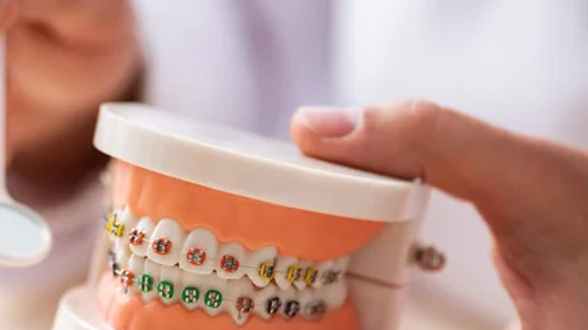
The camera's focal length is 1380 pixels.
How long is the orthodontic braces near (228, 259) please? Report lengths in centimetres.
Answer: roughly 5.3 centimeters
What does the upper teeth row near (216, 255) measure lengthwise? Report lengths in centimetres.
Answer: roughly 5.4 centimeters
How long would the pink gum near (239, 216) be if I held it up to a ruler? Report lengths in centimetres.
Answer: roughly 5.9 centimeters
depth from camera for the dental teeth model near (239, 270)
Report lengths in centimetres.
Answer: roughly 31.6 centimeters
